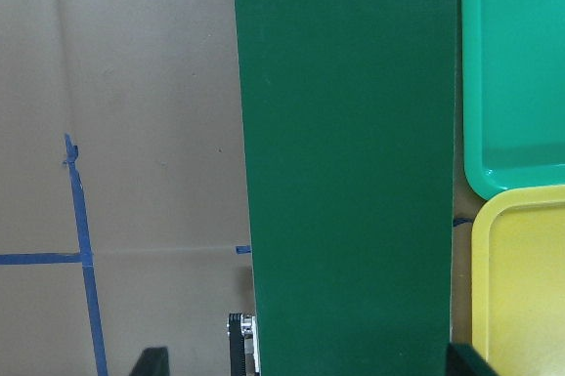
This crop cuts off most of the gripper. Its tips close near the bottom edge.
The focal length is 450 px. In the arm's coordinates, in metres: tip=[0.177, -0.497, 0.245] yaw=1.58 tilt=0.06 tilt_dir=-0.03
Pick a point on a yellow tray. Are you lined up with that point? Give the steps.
Yellow tray: at (527, 233)
Where the gripper would land: (289, 235)
Gap right in the image: about 0.213 m
Gap up in the image: about -0.018 m
Image right, in the arm's axes = (cos(yaw), sin(yaw)) = (cos(1.58), sin(1.58)) = (-0.009, 1.000)
Image up, in the arm's axes = (-sin(yaw), cos(yaw)) = (-1.000, -0.009)
Move = gap right * image right + gap up * image up = 0.213 * (-0.009, 1.000) + (-0.018) * (-1.000, -0.009) = (0.016, 0.213) m
Goal = tip + move = (0.177, -0.497) + (0.016, 0.213) = (0.193, -0.284) m
Length of the move = sqrt(0.016^2 + 0.213^2) = 0.214 m
Lined up (within 0.02 m)? 0.214 >= 0.02, so no
